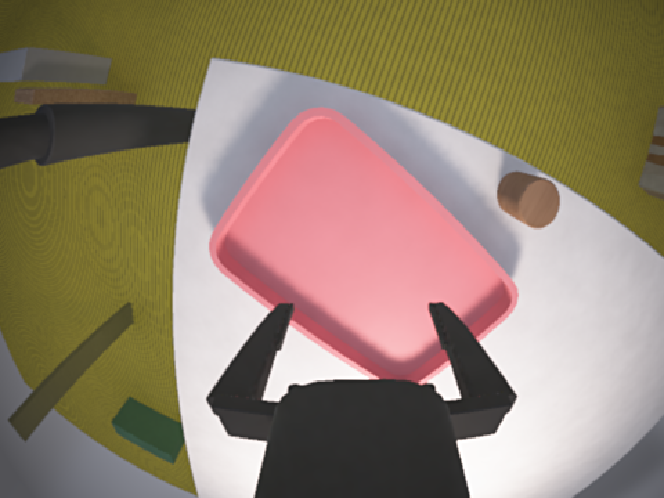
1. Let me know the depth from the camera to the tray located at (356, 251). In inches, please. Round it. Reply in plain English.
Somewhere near 11 inches.
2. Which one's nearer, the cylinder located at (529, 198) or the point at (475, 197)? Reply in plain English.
Pretty sure it's the cylinder located at (529, 198).
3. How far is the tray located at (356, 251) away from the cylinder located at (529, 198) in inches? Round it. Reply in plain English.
Straight line: 6 inches.
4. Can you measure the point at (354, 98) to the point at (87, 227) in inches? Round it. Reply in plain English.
That's roughly 77 inches.
